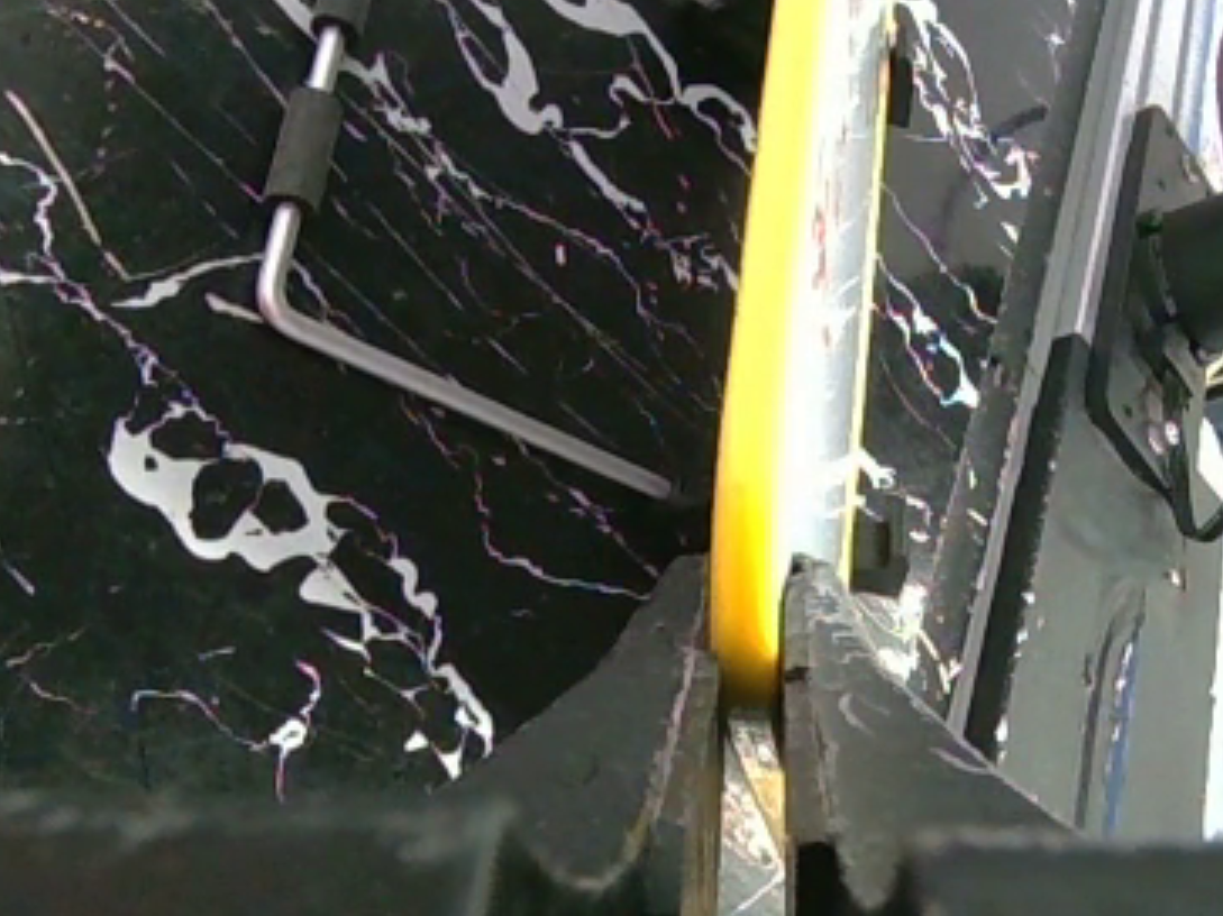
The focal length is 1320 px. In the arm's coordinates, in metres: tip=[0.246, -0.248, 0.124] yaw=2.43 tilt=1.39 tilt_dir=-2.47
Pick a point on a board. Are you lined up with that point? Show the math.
Board: pixel (800, 351)
Where the gripper would land if lowered vertically: (253, 737)
Offset right in the image ≈ -0.026 m, ignoring height (the point only appears right of the landing spot because of the viewpoint)
Offset up in the image ≈ 0.009 m
Image right, in the arm's axes = (cos(yaw), sin(yaw)) = (cos(2.43), sin(2.43)) = (-0.757, 0.653)
Image up, in the arm's axes = (-sin(yaw), cos(yaw)) = (-0.653, -0.757)
Move = offset right × image right + offset up × image up = -0.026 × (-0.757, 0.653) + 0.009 × (-0.653, -0.757) = (0.014, -0.024) m
New position = tip + move = (0.246, -0.248) + (0.014, -0.024) = (0.260, -0.272) m
Length of the move = √(0.014² + (-0.024)²) = 0.028 m
Lined up (within 0.02 m)? 0.028 ≥ 0.02, so no
